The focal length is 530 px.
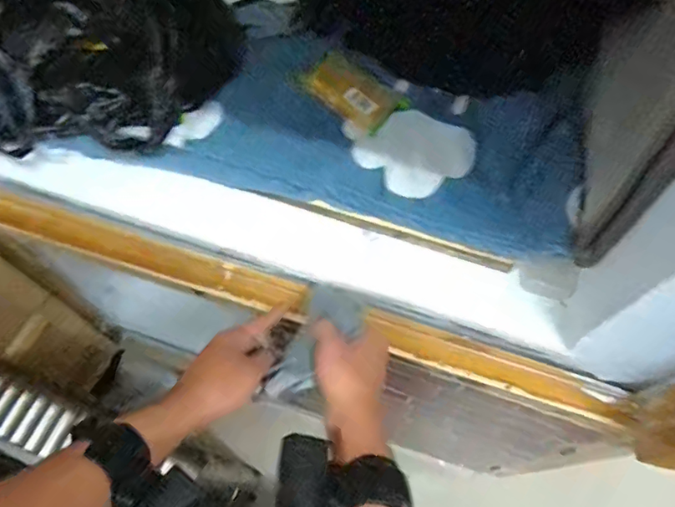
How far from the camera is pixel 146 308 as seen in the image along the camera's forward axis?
1.259m

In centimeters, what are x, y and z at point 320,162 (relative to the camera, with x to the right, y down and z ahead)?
(-1.8, -9.6, 55.7)

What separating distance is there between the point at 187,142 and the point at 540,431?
0.573 m

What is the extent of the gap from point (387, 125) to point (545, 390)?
0.328 m

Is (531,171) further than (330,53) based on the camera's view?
No

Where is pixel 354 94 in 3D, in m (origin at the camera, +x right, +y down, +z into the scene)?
(0.019, -0.176, 0.583)

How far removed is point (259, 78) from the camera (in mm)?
602

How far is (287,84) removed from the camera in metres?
0.598

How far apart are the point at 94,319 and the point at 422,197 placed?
817 mm

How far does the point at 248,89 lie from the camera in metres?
0.596

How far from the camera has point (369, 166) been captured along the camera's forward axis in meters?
0.550

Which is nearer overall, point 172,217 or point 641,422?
point 641,422

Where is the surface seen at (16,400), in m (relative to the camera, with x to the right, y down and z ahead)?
(-0.429, 0.196, 0.702)

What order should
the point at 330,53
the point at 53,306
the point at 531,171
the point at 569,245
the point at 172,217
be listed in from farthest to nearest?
the point at 172,217
the point at 53,306
the point at 330,53
the point at 531,171
the point at 569,245

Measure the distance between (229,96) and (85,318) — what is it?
0.683m

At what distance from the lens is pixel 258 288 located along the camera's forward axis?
59.9 centimetres

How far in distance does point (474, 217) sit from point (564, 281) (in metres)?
0.111

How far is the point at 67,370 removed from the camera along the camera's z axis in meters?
1.063

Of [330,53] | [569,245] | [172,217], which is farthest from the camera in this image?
[172,217]

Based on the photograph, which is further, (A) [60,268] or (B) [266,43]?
(A) [60,268]

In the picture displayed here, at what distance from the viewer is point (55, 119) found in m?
0.545

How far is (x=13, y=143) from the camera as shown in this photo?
0.563m

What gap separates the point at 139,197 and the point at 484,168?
0.709 m
